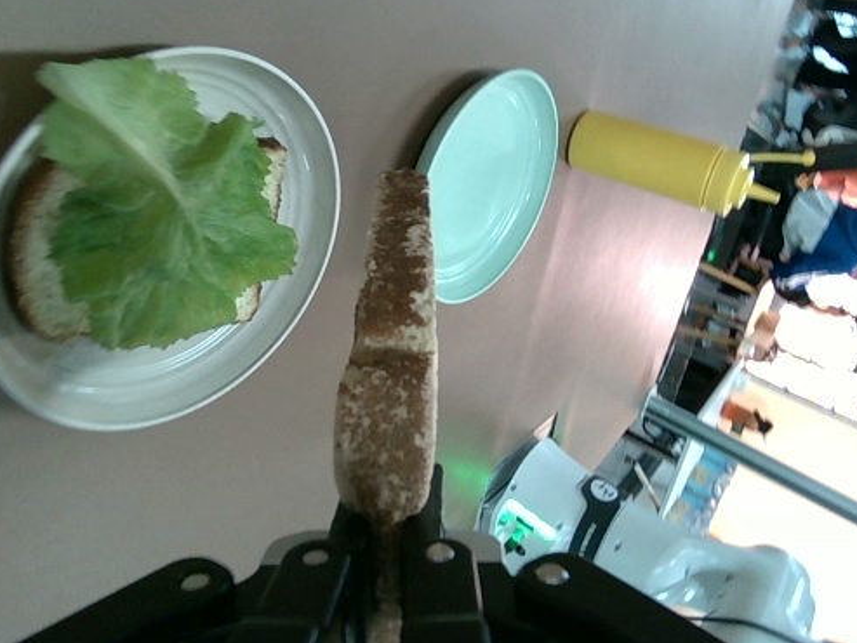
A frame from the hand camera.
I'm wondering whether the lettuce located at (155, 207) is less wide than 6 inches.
yes
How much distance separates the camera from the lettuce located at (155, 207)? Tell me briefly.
Roughly 11.8 inches from the viewpoint.
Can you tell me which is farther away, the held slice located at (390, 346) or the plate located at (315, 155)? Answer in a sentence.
That would be the plate.
